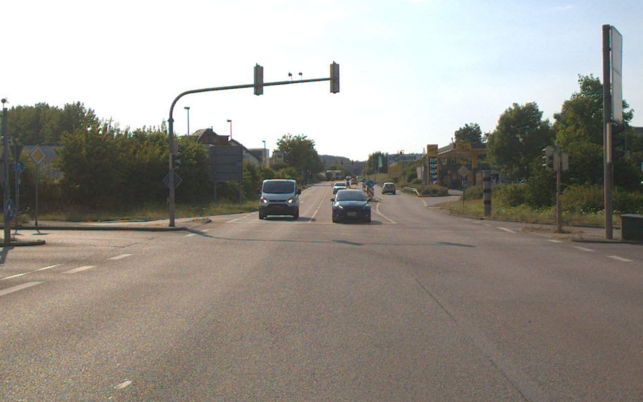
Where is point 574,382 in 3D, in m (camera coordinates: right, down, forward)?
(2.08, 1.42, 6.69)

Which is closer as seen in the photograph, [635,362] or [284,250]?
[635,362]

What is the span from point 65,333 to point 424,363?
161 inches

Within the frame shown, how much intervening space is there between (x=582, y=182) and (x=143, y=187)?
28.2 m

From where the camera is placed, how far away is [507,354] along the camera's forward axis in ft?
25.7

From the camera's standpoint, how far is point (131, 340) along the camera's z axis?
8.65 meters

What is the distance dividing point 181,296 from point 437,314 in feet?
13.1

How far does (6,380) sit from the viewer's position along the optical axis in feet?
22.4

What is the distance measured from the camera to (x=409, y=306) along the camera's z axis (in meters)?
11.2

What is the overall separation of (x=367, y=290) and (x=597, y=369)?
19.9 ft

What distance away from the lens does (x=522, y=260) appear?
18.6m

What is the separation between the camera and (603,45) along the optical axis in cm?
2497

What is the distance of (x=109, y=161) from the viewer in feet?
163

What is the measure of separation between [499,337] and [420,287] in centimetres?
464

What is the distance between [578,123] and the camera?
209 ft

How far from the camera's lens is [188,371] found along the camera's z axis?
23.5 feet

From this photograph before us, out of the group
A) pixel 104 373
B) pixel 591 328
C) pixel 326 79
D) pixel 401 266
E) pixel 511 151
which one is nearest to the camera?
pixel 104 373

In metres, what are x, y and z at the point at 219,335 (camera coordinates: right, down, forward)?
(-1.09, 1.38, 8.87)

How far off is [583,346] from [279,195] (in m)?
33.6

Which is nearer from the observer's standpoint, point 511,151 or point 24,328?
point 24,328

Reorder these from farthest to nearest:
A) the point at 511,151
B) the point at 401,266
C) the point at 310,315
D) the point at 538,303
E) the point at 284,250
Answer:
the point at 511,151, the point at 284,250, the point at 401,266, the point at 538,303, the point at 310,315

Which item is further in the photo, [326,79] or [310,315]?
[326,79]

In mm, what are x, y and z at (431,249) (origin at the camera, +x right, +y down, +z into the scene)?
(2956, 1242, 22056)
